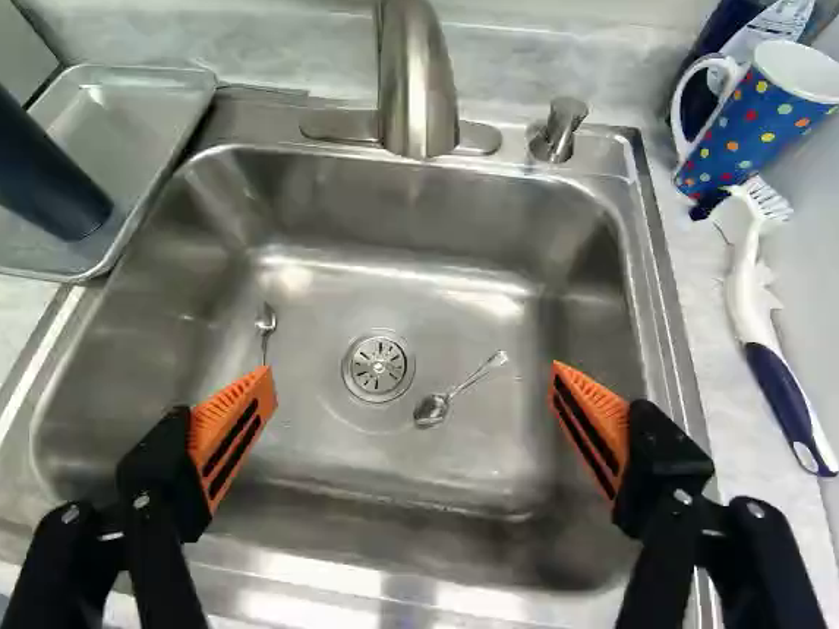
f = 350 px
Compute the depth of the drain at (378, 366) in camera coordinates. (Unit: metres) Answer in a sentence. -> Seen from the camera, the drain at (378, 366) lies at a depth of 0.525 m.
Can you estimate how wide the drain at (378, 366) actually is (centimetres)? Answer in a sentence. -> Width-wise, the drain at (378, 366) comes in at 10.7 cm.
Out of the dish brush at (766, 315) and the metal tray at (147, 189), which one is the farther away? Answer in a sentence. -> When the dish brush at (766, 315) and the metal tray at (147, 189) are compared by camera distance, the farther is the metal tray.
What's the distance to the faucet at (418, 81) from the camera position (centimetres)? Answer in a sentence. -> From the viewpoint of this photo, the faucet at (418, 81) is 19.3 cm away.
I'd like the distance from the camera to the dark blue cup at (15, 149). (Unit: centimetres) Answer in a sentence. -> The estimated depth of the dark blue cup at (15, 149) from the camera is 26.1 cm.
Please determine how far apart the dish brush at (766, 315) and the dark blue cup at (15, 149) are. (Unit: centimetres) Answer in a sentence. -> A string stretched from the dish brush at (766, 315) to the dark blue cup at (15, 149) would measure 65.0 cm.
